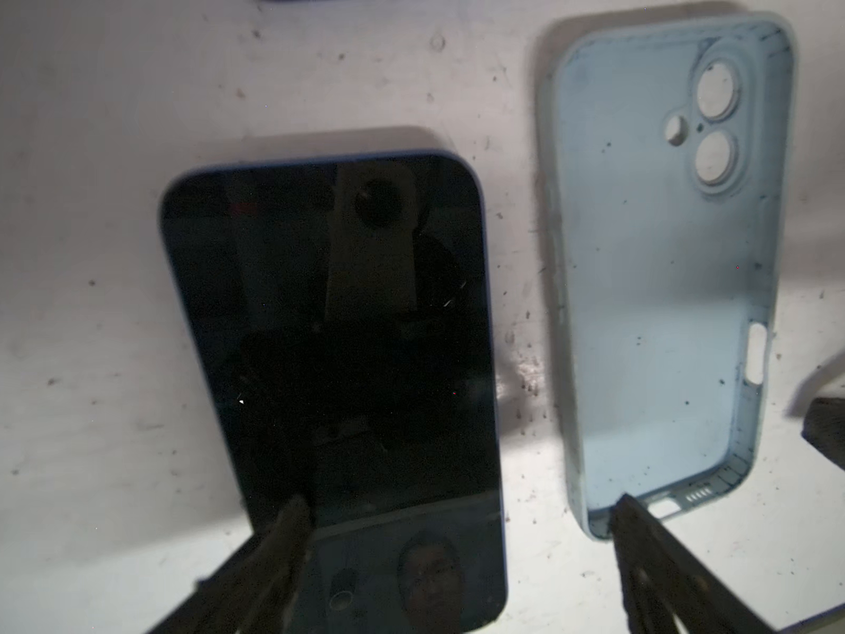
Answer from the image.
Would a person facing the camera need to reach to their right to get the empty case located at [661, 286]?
no
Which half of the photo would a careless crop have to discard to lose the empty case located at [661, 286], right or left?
right
